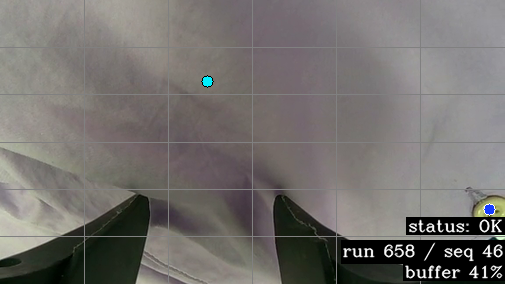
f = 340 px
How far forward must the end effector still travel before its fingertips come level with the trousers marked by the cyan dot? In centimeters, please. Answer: Approximately 2.7 cm
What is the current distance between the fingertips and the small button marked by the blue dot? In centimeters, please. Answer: Approximately 13.1 cm
